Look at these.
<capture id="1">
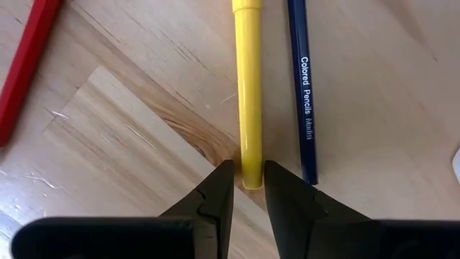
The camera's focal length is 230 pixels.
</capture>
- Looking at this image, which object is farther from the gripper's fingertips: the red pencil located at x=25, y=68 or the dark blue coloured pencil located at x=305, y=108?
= red pencil
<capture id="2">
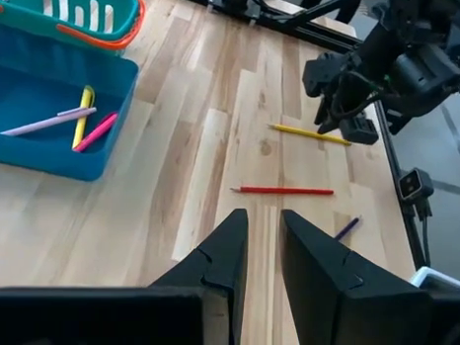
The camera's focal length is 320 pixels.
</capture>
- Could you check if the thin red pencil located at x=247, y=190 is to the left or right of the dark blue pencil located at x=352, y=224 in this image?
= left
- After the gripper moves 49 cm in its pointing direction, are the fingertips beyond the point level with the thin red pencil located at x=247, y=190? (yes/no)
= yes
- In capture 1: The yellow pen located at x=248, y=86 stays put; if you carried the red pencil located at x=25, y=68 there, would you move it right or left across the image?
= right
